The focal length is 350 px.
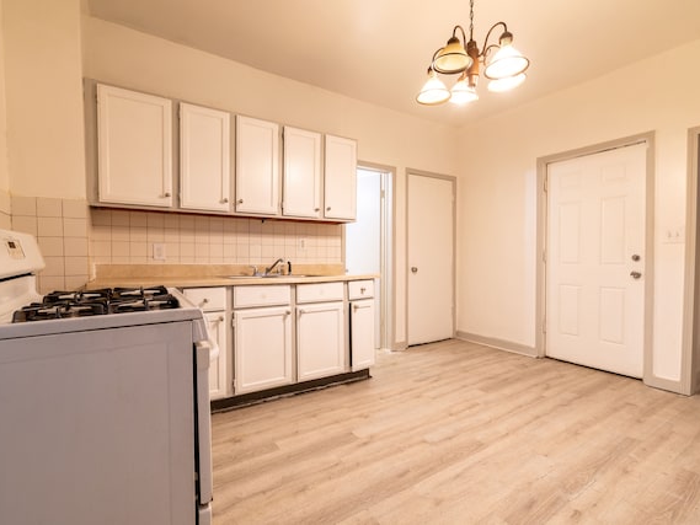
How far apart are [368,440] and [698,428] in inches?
80.5

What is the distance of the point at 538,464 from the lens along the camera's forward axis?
1828 millimetres

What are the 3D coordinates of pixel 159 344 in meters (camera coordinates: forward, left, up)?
(0.95, 0.53, -0.23)

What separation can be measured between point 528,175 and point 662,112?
3.68ft

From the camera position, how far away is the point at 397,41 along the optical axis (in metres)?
2.68

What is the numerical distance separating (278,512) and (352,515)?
31cm

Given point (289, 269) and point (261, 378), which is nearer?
point (261, 378)

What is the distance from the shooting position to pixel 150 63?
2.56 m

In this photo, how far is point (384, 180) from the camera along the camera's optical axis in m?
3.98

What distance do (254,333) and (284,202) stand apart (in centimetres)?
110

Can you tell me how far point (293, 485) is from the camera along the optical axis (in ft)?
5.38

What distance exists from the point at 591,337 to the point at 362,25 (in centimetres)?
333

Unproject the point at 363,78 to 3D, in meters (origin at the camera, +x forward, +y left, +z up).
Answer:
(3.23, -0.12, 1.69)

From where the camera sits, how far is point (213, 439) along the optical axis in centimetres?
202

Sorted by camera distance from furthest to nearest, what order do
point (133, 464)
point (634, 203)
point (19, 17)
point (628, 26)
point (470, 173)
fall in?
point (470, 173), point (634, 203), point (628, 26), point (19, 17), point (133, 464)

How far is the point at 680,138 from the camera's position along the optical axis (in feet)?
9.12

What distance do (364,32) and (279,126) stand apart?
3.05 ft

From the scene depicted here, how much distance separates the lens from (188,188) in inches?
97.1

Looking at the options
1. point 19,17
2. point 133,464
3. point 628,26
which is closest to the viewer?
point 133,464

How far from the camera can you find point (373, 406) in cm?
251

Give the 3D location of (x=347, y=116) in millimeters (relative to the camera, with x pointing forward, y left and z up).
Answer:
(3585, 31, 1491)

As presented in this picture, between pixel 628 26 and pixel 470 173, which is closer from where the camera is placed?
pixel 628 26
